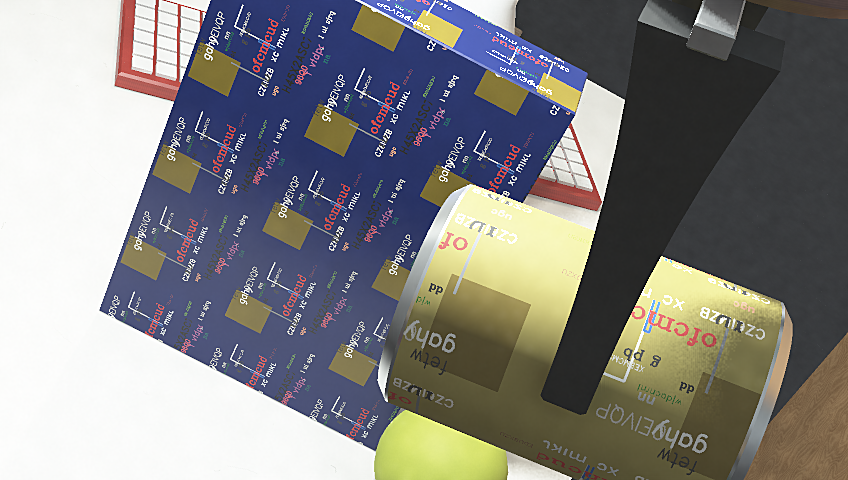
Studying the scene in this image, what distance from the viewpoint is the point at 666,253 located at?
264.1cm

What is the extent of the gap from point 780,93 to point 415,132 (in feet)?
10.19

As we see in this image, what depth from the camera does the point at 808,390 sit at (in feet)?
4.64

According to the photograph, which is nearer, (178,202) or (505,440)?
(505,440)

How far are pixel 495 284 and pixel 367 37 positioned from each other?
306mm

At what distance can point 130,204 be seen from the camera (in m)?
0.87

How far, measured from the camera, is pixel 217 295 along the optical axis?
0.75 metres

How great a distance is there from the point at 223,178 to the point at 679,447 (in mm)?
410

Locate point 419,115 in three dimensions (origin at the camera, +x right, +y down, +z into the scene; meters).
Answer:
(-0.002, -0.065, 0.654)

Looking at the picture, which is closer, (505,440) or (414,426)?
(505,440)

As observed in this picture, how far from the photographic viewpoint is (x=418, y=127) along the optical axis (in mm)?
658

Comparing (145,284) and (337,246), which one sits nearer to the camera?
(337,246)

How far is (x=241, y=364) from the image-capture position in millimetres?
775

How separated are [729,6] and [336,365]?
19.94 inches

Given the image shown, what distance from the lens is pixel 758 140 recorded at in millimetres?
3265

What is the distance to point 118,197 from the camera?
0.87 m

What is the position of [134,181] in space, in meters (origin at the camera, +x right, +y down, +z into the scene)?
(-0.206, -0.042, 0.888)
